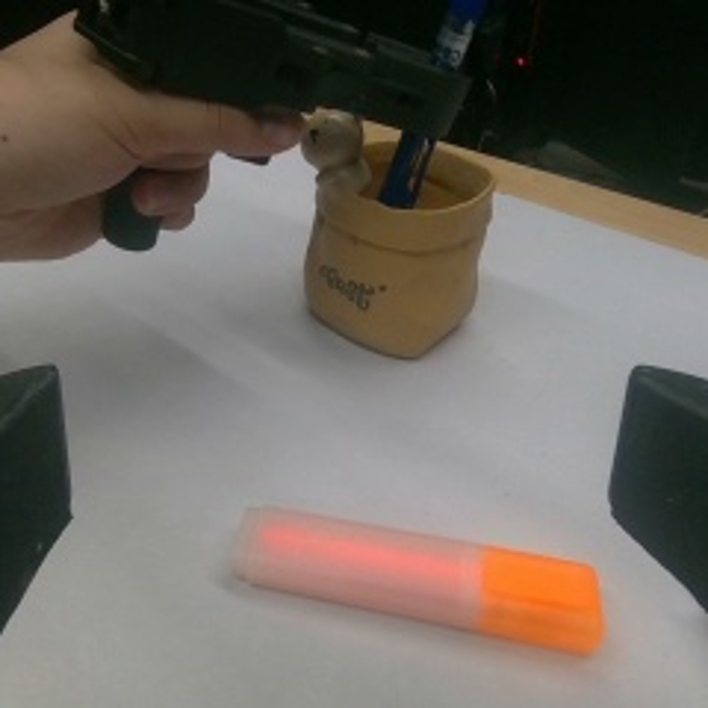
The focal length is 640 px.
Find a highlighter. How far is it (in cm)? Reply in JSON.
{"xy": [420, 579], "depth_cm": 19.8}
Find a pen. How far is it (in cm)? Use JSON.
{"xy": [414, 157], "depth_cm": 26.3}
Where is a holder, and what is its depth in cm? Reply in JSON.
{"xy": [396, 264], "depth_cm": 27.0}
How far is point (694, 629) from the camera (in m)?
0.197
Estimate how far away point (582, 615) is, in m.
0.185
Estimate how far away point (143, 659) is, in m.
0.195
